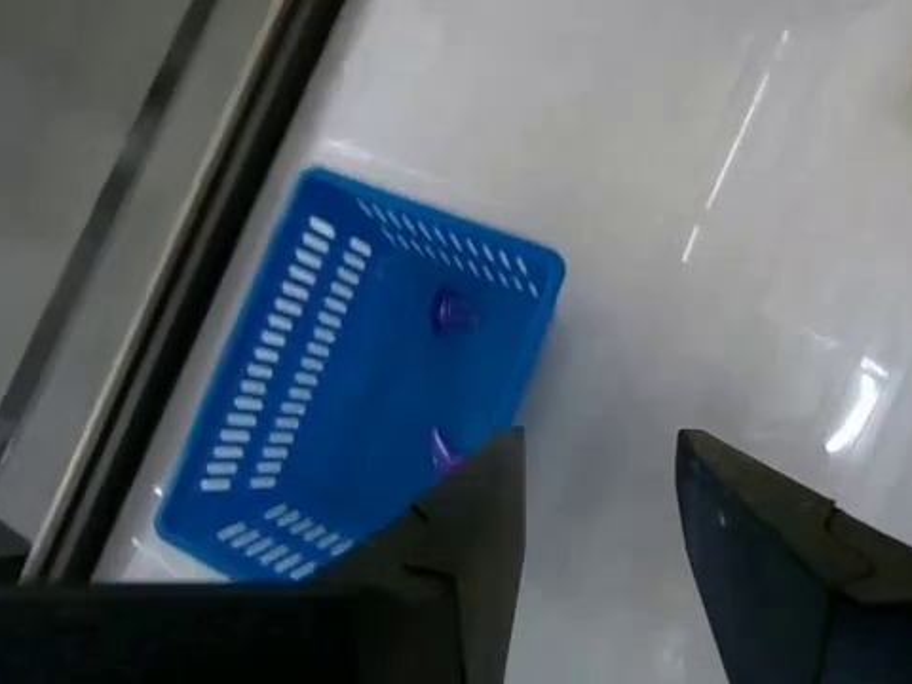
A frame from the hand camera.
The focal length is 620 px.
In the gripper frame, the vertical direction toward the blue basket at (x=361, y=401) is down.
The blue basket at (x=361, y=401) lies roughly 0.19 m from the fingertips.
